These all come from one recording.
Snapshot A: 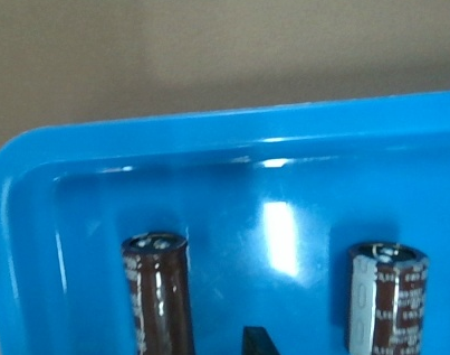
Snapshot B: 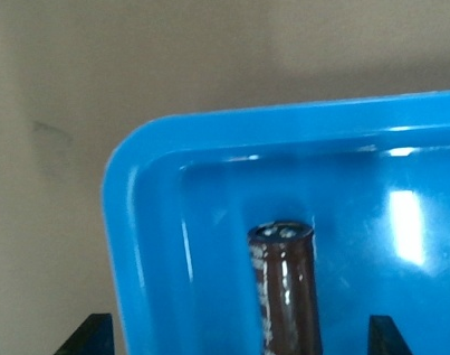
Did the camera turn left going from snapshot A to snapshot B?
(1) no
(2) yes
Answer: (2)
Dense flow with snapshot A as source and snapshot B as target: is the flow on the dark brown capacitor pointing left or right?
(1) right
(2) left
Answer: (1)
